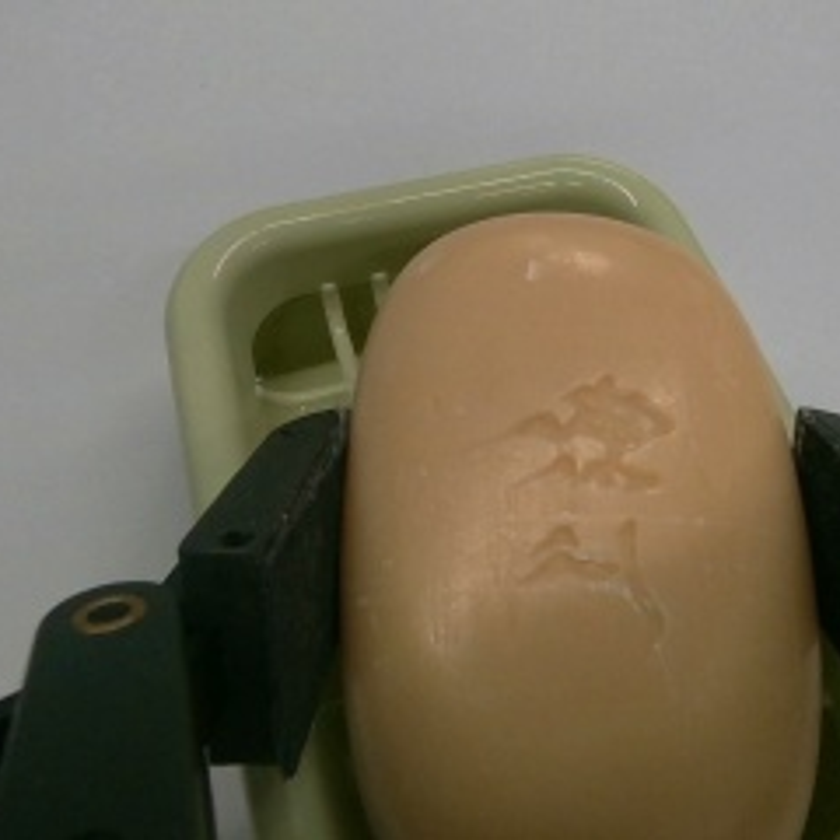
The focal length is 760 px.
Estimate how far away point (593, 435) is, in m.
0.081
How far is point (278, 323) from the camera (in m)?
0.127
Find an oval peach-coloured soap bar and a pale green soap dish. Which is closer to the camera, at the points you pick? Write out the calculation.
Oval peach-coloured soap bar: at (582, 624), depth ≈ 7.3 cm
Pale green soap dish: at (285, 278), depth ≈ 12.3 cm
Depths: 7.3 < 12.3
Closer to the camera: oval peach-coloured soap bar
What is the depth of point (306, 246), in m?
0.122
